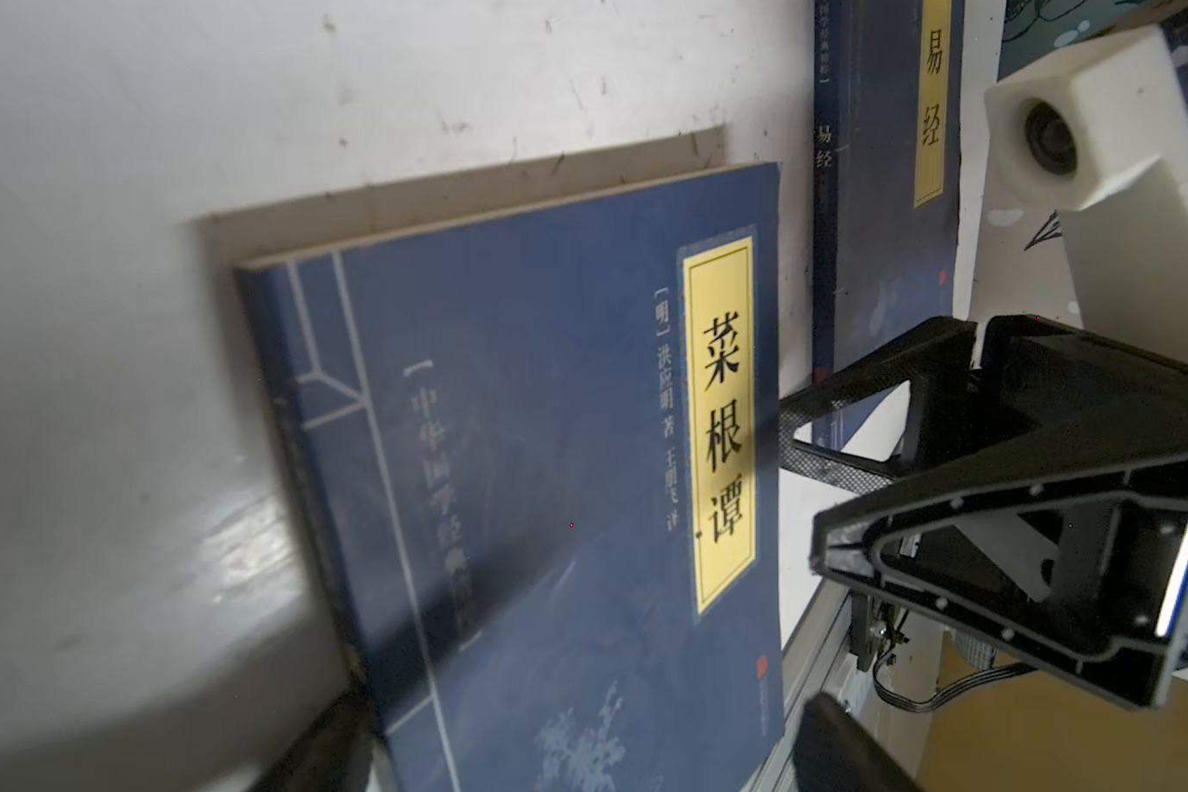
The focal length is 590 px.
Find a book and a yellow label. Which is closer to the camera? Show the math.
Book: at (520, 372), depth: about 10.0 cm
Yellow label: at (723, 267), depth: about 14.2 cm
Compare the depths: 10.0 < 14.2
Closer to the camera: book
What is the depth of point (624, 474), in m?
0.127
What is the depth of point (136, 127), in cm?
6.3
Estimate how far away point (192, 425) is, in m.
0.072
